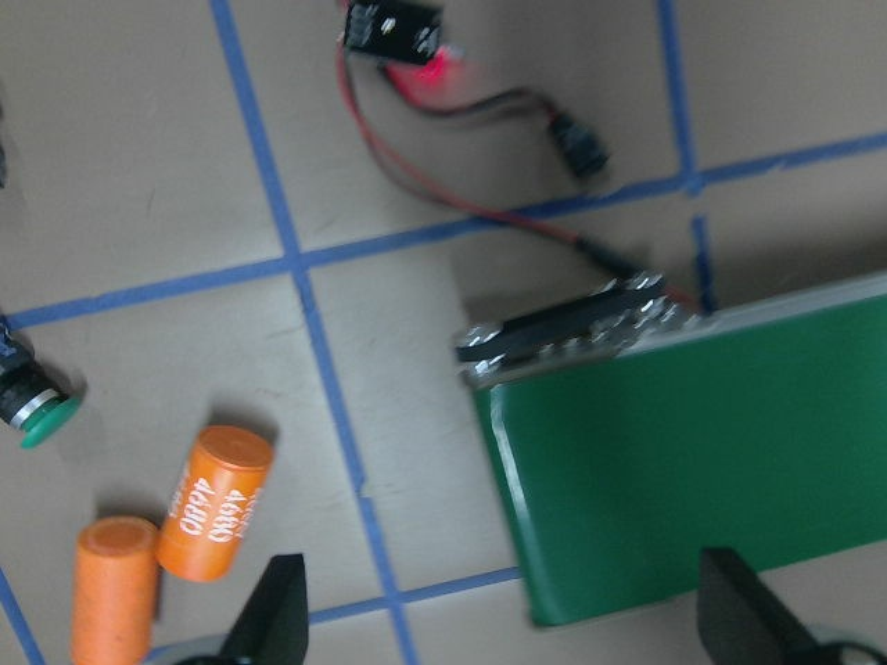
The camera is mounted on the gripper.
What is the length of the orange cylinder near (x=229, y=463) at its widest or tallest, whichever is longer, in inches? 3.6 inches.
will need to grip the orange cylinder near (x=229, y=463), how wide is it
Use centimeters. 4.5 centimeters.
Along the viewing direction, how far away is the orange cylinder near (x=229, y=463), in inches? 14.2 inches.
